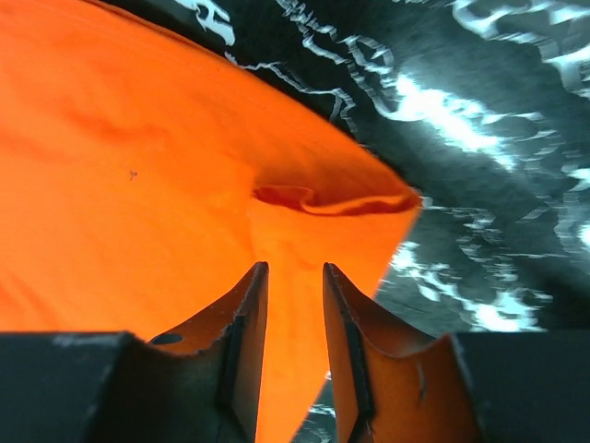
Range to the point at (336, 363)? Around 4.0 inches.
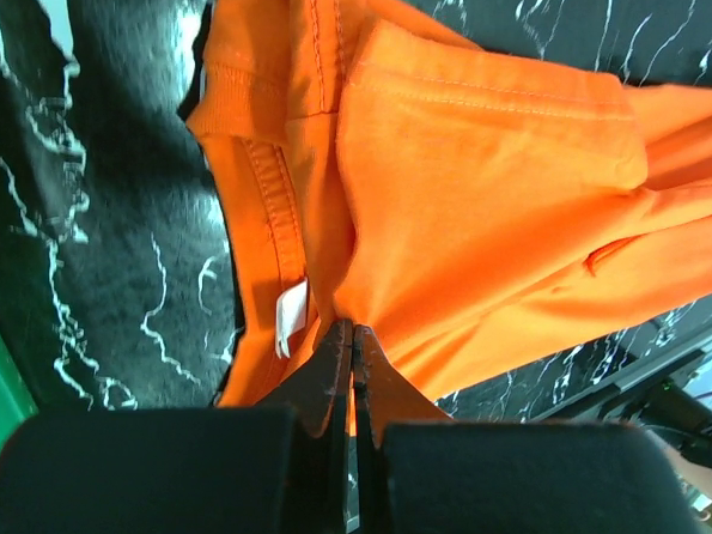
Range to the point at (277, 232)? Around 7.5 inches.
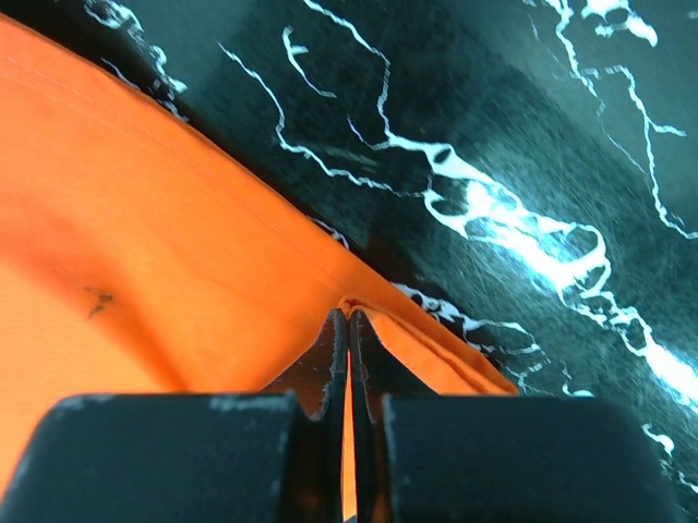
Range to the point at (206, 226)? Around 7.1 inches.
